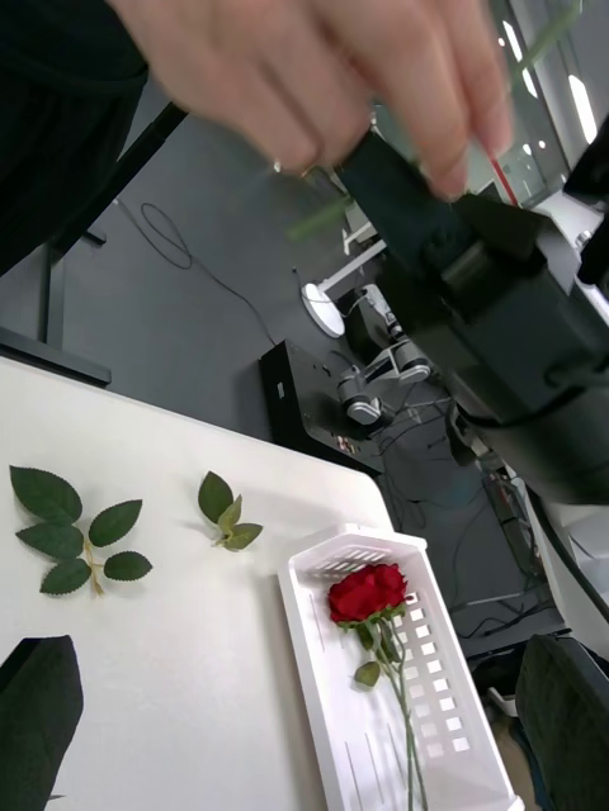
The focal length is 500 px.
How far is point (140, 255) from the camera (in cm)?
225.0
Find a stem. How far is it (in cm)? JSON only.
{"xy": [98, 589], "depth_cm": 45.9}
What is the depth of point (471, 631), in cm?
299.5
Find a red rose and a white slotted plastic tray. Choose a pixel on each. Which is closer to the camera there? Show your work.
Red rose: pixel (364, 592), depth ≈ 69.0 cm
White slotted plastic tray: pixel (360, 750), depth ≈ 61.2 cm
Comparison: 61.2 < 69.0
Closer to the camera: white slotted plastic tray
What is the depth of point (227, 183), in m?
3.60
